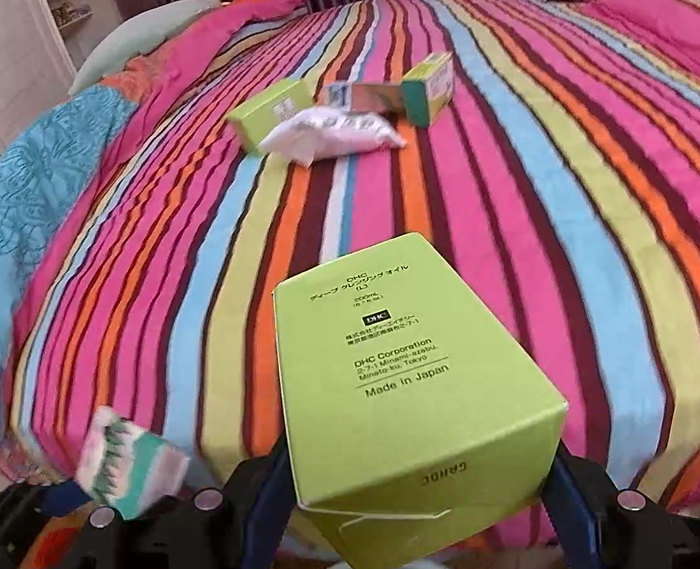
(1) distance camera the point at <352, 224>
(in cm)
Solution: Somewhere near 27.9 centimetres.
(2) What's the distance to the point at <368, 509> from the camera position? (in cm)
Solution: 7.8 centimetres.
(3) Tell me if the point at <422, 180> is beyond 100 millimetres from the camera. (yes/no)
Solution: yes
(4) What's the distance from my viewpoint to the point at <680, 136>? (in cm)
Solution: Maybe 25.1 centimetres.
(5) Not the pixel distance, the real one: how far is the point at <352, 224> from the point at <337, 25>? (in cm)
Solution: Somewhere around 89.9 centimetres.
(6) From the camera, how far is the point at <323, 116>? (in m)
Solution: 0.316 metres or so.
